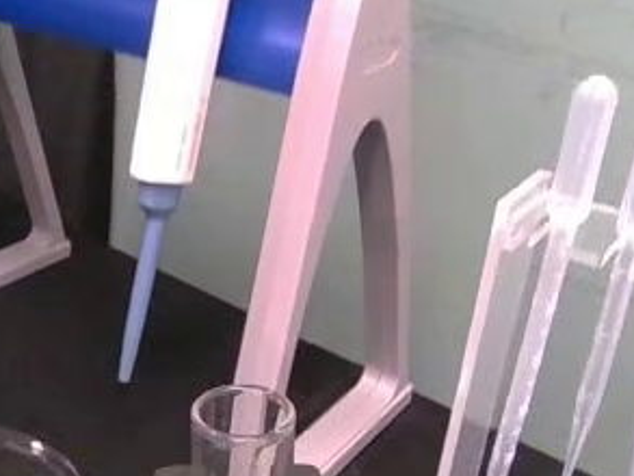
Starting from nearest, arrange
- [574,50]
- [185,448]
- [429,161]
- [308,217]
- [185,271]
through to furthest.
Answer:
[308,217] → [185,448] → [574,50] → [429,161] → [185,271]

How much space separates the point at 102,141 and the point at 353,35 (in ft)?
2.631

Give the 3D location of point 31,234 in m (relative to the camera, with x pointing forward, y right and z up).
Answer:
(0.643, -0.223, 0.002)

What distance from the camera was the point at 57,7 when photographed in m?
0.418

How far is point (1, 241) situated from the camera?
65.6 cm

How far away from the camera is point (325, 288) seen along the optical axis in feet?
3.209

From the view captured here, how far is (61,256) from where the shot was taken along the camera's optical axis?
64.7cm

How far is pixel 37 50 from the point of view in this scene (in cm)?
93.9

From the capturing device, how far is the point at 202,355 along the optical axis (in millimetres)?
557

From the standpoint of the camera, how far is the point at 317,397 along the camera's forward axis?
0.535m

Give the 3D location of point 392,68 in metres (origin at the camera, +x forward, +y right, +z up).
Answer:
(0.367, 0.031, 0.072)

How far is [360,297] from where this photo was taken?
95.1 centimetres

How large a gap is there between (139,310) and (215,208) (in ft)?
2.150

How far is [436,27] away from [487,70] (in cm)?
5.9

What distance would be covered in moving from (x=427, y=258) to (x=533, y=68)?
0.735 ft

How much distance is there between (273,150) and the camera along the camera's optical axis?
3.100 feet

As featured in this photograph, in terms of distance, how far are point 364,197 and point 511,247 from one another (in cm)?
11.4

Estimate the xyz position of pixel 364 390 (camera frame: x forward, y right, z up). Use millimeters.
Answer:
(506, 26, -88)

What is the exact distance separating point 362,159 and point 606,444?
572 millimetres

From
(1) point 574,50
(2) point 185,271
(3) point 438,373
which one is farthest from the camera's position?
(2) point 185,271

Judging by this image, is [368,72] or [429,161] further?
[429,161]

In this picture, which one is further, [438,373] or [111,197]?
[111,197]

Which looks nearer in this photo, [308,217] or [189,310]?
[308,217]
